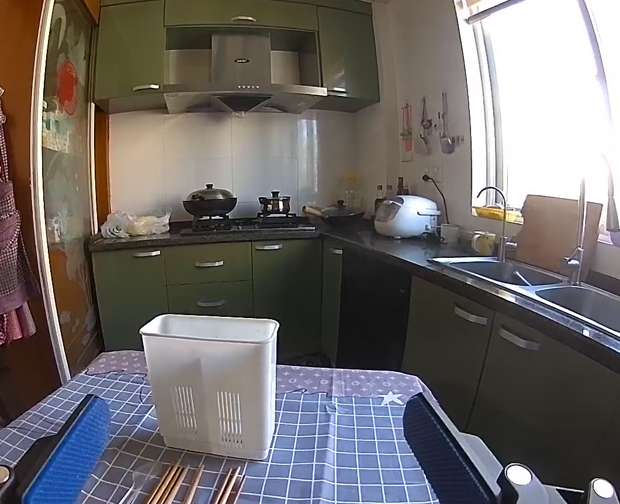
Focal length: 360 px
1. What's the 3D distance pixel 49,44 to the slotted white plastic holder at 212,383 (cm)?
160.7 centimetres
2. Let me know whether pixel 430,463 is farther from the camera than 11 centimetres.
no
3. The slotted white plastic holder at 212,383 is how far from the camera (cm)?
33.7 centimetres
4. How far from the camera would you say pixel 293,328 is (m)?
2.054 metres
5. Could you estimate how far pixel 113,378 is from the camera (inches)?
20.3 inches
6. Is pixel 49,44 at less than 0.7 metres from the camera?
no
